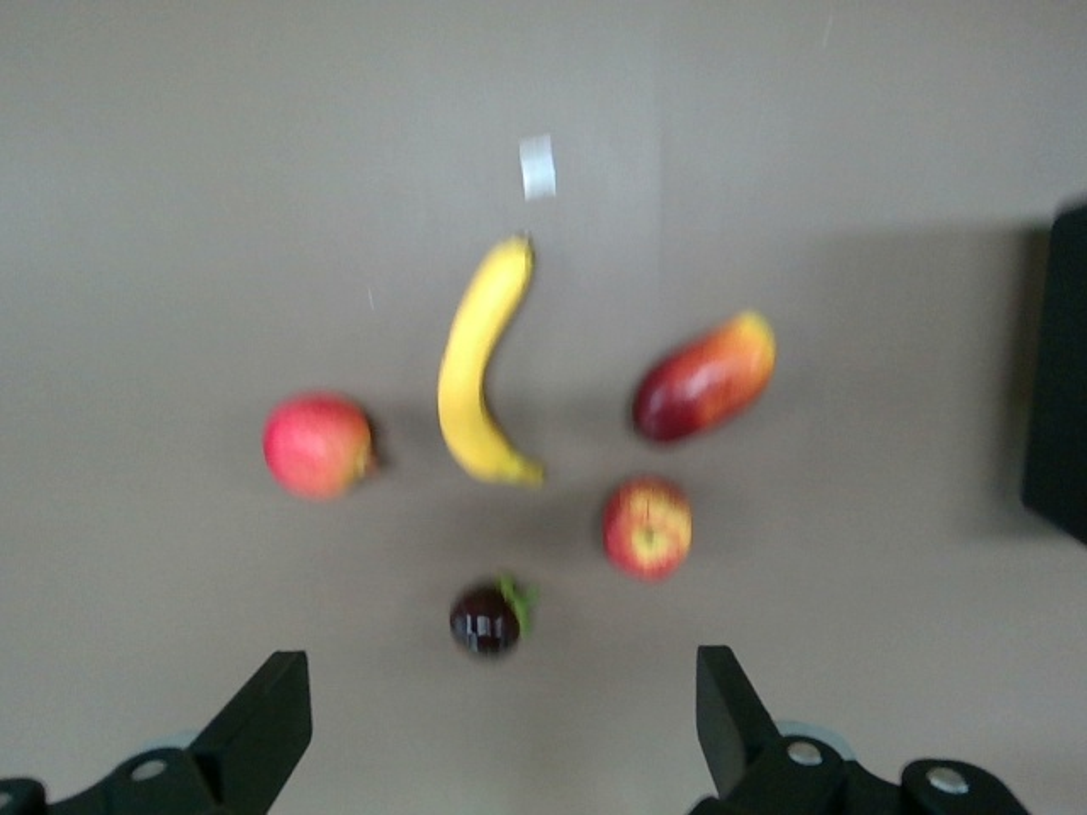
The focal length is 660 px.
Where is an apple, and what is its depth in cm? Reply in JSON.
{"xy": [646, 527], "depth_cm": 49.6}
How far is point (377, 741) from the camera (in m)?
0.618
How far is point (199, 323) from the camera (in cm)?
52.3
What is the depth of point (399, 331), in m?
0.522
